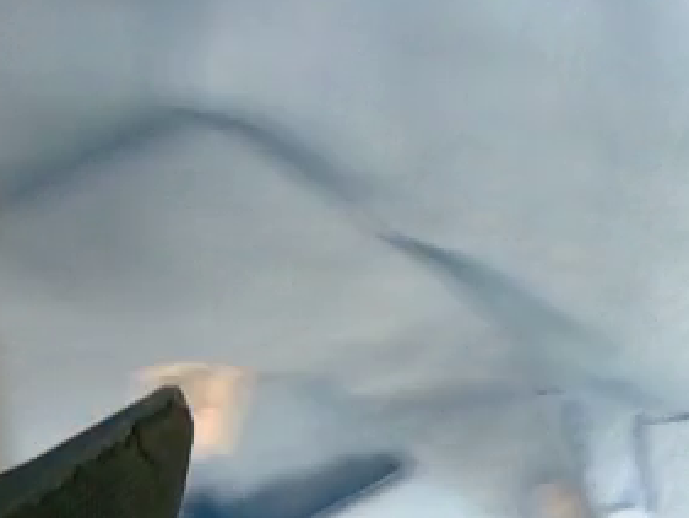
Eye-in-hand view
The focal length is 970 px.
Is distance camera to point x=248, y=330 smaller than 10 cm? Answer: nope
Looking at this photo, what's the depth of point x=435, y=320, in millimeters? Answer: 229 mm
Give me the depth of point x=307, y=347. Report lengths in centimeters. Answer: 23.8 cm
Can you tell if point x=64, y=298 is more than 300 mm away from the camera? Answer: nope
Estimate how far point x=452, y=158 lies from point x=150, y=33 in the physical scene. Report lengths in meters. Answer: 0.060 m
